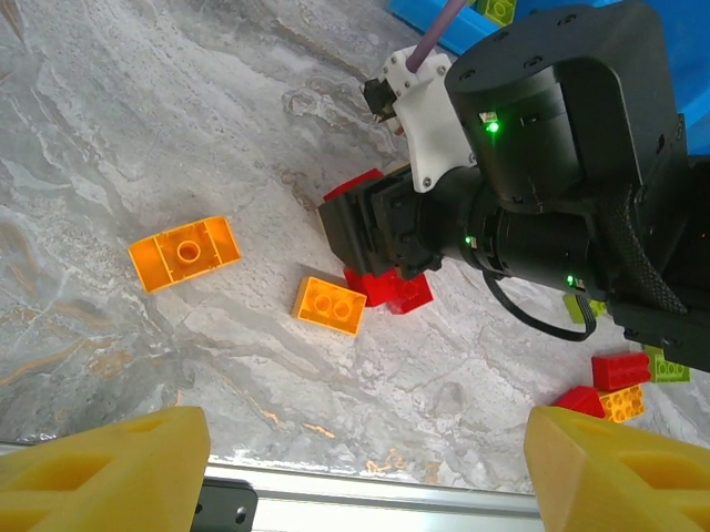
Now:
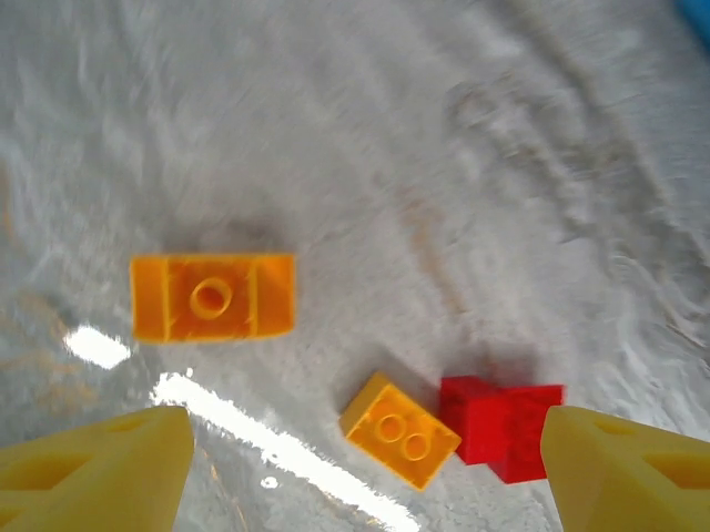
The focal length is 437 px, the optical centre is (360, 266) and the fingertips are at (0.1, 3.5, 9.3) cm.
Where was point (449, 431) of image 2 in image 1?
[358, 294]
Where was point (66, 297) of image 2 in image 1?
[87, 298]
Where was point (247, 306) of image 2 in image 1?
[211, 248]
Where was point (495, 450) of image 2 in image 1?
[388, 296]
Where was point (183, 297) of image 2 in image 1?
[172, 255]
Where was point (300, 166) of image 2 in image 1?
[207, 170]
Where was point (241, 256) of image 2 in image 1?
[197, 222]
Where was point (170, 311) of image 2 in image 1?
[168, 265]
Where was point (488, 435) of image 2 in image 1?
[381, 289]
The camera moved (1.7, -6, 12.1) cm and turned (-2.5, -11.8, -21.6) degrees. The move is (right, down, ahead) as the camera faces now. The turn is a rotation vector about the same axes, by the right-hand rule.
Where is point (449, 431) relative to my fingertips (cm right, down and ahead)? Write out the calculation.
Same point in image 1: (358, 294)
Lens distortion: small
Without the rotation = (358, 294) rotated by (2.5, 11.8, 21.6) degrees = (440, 290)
Parallax in y = 290 − 431 = -141 px
Pixels from centre = 290 − 266 = 24 px
Depth = (focal length × move down − pixels from centre × move ahead) / parallax = (437 × (-6) − 24 × 12.1) / (-141) = (-2622 − 290.4) / (-141) = -2912.4 / (-141) = 20.7 cm
Right of the camera = (x − centre x) × depth / focal length = (449 − 360) × 20.7 / 437 = 4.2 cm
Down from the camera = (y − centre y) × depth / focal length = (431 − 266) × 20.7 / 437 = 7.8 cm
From the fingertips = (right, down, depth) − fingertips = (4.2, 7.8, 20.7) − (0.1, 3.5, 9.3) = (4.1, 4.3, 11.4) cm
Between the fingers? no
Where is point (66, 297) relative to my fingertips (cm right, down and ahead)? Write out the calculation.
Same point in image 1: (87, 298)
Lens distortion: small
Without the rotation = (87, 298) rotated by (2.5, 11.8, 21.6) degrees = (207, 200)
Parallax in x = 207 − 66 = 141 px
Pixels from centre = 207 − 360 = -153 px
Depth = (focal length × move right − pixels from centre × move ahead) / parallax = (437 × 1.7 − (-153) × 12.1) / 141 = (742.9 − (-1851.3)) / 141 = 2594.2 / 141 = 18.4 cm
Right of the camera ≈ -12.6 cm
Down from the camera ≈ 1.3 cm
From the fingertips = (right, down, depth) − fingertips = (-12.6, 1.3, 18.4) − (0.1, 3.5, 9.3) = (-12.7, -2.2, 9.1) cm
Between the fingers? no
